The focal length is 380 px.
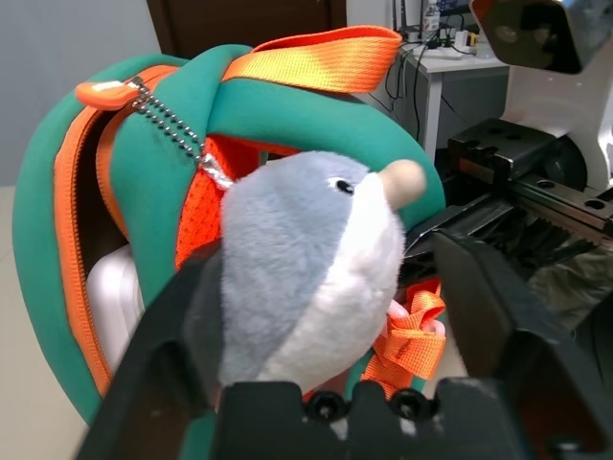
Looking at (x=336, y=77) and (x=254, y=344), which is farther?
(x=336, y=77)

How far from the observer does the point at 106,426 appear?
64mm

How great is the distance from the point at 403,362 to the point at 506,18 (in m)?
0.15

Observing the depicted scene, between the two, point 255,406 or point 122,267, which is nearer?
point 255,406

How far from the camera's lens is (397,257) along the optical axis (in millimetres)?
119

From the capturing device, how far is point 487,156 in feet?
0.57

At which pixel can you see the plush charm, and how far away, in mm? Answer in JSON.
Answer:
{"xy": [306, 260], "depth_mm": 107}

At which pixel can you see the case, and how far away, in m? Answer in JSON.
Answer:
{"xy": [116, 302], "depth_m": 0.139}

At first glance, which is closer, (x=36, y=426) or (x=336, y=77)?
(x=336, y=77)

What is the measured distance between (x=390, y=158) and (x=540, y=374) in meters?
0.09

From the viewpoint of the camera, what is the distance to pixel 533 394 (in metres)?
0.08

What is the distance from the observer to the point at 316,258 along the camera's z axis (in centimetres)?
10.7

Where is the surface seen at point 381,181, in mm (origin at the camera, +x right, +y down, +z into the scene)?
(25, -17, 128)

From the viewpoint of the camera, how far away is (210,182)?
13.2 centimetres

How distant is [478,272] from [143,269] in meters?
0.11

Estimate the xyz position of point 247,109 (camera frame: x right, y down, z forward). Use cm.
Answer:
(-2.2, -4.6, 14.0)

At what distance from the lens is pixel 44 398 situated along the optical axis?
0.30 metres

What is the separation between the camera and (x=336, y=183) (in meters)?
0.12

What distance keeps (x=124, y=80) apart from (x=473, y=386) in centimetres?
16.4
